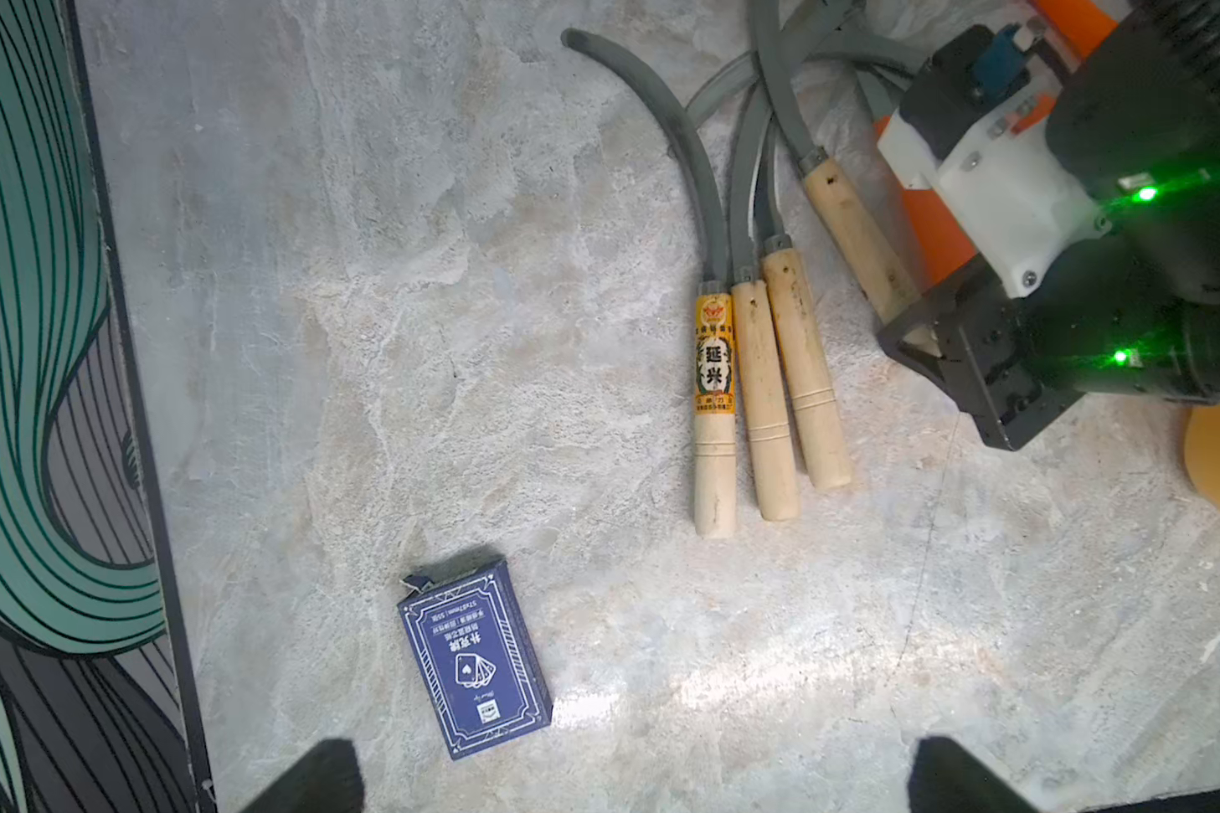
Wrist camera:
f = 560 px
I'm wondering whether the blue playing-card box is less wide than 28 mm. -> no
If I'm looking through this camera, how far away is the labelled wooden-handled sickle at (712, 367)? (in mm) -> 316 mm or so.
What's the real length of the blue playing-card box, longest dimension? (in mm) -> It's 90 mm long.
